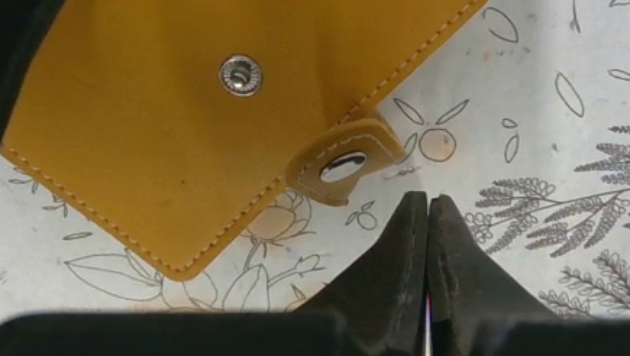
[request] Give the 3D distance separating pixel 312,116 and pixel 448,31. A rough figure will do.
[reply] 0.03 m
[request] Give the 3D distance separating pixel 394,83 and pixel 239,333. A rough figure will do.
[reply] 0.10 m
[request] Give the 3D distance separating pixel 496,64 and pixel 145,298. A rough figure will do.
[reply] 0.12 m
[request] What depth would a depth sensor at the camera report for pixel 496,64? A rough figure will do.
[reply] 0.14 m
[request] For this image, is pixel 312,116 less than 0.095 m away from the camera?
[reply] No
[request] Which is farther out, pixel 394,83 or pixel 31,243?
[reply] Pixel 31,243
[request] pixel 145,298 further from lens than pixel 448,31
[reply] Yes
